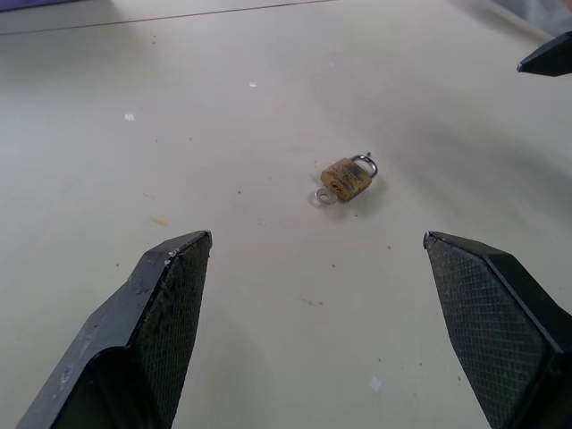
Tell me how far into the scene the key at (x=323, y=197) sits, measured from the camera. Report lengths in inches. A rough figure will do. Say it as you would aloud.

eight inches

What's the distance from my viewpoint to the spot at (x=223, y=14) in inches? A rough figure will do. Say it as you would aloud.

twelve inches

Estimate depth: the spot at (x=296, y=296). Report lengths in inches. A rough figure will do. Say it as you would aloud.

six inches

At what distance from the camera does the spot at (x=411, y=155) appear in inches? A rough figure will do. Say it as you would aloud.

ten inches

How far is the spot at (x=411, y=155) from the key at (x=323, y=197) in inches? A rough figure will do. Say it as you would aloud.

three inches

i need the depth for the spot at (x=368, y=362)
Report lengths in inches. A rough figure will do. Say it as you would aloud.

six inches

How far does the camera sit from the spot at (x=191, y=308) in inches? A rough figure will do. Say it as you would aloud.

three inches

